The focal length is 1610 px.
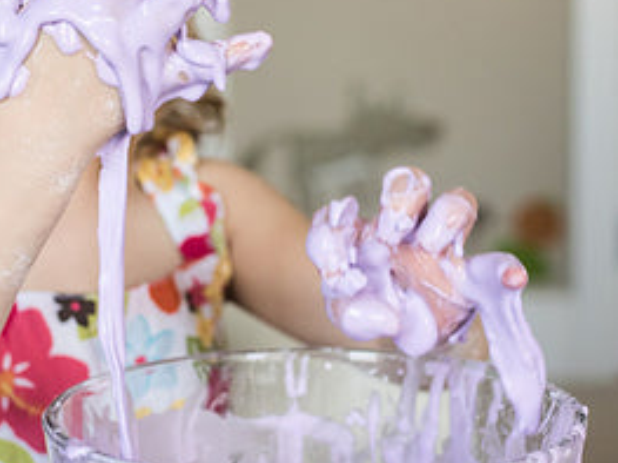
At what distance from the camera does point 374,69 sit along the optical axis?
3583 millimetres

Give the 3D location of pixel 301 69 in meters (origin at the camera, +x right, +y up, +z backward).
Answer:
(-0.02, 0.36, -3.57)

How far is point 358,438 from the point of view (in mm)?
827

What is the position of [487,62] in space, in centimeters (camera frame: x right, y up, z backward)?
(39, 37, -359)

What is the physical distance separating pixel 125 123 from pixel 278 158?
2889 mm

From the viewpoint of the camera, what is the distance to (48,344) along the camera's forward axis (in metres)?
1.12

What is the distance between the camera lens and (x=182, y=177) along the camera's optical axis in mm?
1204

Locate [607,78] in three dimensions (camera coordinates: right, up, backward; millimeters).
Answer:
(628, 323, -3464)

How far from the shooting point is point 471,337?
988 millimetres

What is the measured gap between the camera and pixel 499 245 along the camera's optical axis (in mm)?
3669

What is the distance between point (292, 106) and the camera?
140 inches

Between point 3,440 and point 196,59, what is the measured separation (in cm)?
51

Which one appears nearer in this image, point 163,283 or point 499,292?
point 499,292

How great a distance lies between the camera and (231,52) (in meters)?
0.68

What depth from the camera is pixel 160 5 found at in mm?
632

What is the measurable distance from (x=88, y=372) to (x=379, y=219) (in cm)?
45

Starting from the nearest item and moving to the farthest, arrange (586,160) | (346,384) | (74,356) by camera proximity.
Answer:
(346,384) < (74,356) < (586,160)

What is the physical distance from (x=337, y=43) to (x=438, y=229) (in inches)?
113

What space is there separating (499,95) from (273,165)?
52cm

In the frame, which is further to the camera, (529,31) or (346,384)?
(529,31)

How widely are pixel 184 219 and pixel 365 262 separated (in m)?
0.48

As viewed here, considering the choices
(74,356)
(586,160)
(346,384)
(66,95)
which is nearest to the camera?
(66,95)

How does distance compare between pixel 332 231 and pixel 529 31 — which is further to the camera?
pixel 529 31
